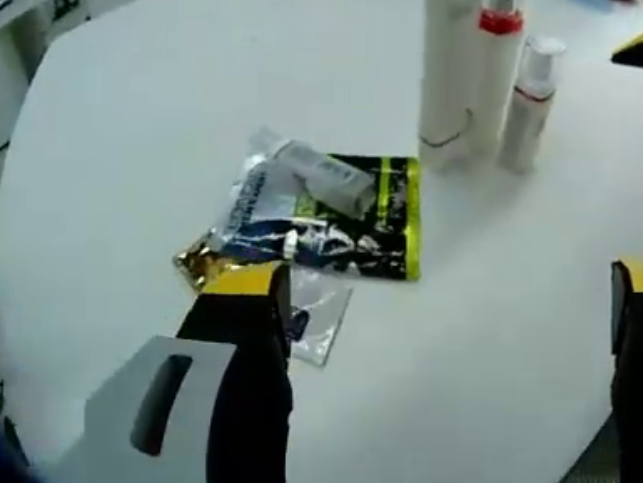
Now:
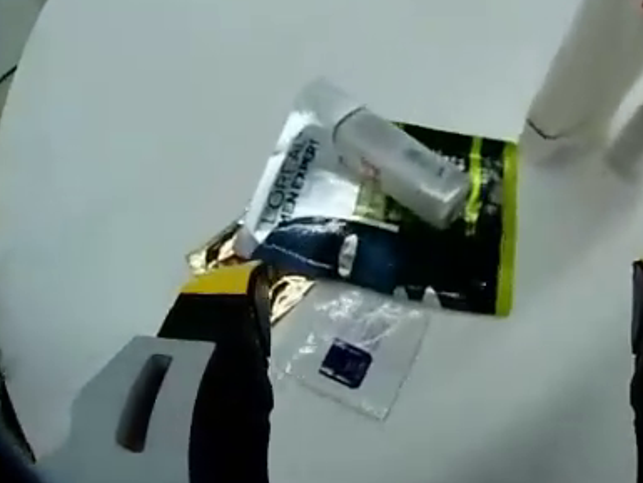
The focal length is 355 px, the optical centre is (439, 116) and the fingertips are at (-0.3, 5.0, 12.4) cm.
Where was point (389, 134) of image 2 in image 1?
[314, 155]
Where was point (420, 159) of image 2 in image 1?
[333, 167]
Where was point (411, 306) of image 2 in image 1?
[338, 277]
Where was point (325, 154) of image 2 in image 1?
[272, 180]
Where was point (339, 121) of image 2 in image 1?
[278, 151]
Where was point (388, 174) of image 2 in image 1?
[311, 181]
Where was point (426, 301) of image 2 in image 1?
[350, 272]
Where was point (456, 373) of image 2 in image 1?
[379, 326]
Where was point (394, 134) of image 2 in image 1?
[318, 155]
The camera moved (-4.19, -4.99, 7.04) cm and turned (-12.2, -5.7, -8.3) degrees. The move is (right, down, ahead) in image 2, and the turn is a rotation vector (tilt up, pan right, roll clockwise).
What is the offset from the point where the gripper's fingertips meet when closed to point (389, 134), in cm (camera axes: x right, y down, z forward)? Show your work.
Same point in image 1: (314, 155)
Lens distortion: small
Corrected for the turn = (314, 155) rotated by (12.2, 5.7, 8.3) degrees = (353, 64)
Disparity in y = 64 - 134 = -70 px
Pixels from centre = 64 - 116 = -52 px
Depth = (focal length · move down - pixels from centre · move ahead) / disparity = (355 · (-4.99) - (-52) · 7.04) / (-70) = (-1771.45 - (-366.08)) / (-70) = -1405.37 / (-70) = 20.1 cm
Right of the camera = (x - centre x) · depth / focal length = (389 - 439) · 20.1 / 355 = -2.8 cm
Down from the camera = (y - centre y) · depth / focal length = (134 - 116) · 20.1 / 355 = 1.0 cm
Offset = (right, down, depth) - fingertips = (-2.8, 1.0, 20.1) - (-0.3, 5.0, 12.4) = (-2.5, -4.0, 7.7) cm
Is that point where the fingertips would close? no
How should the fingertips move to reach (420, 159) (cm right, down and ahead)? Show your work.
Same point in image 1: (333, 167)
Lens distortion: small
Corrected for the turn = (333, 167) rotated by (12.2, 5.7, 8.3) degrees = (370, 78)
Disparity in y = 78 - 159 = -81 px
Pixels from centre = 78 - 116 = -38 px
Depth = (focal length · move down - pixels from centre · move ahead) / disparity = (355 · (-4.99) - (-38) · 7.04) / (-81) = (-1771.45 - (-267.52)) / (-81) = -1503.93 / (-81) = 18.6 cm
Right of the camera = (x - centre x) · depth / focal length = (420 - 439) · 18.6 / 355 = -1.0 cm
Down from the camera = (y - centre y) · depth / focal length = (159 - 116) · 18.6 / 355 = 2.3 cm
Offset = (right, down, depth) - fingertips = (-1.0, 2.3, 18.6) - (-0.3, 5.0, 12.4) = (-0.7, -2.7, 6.2) cm
Is that point where the fingertips would close? no
